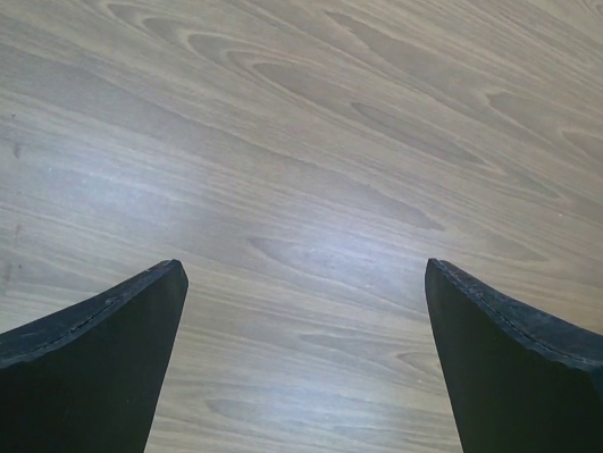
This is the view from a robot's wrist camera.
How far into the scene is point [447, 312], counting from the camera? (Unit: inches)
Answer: 5.0 inches.
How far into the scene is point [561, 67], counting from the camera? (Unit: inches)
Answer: 19.2 inches.
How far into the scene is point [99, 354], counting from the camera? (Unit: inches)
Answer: 3.8 inches.
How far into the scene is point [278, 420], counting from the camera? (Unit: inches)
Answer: 14.8 inches.
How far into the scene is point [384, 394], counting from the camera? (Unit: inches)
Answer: 16.0 inches.
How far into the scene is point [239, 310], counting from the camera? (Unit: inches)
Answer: 14.6 inches.
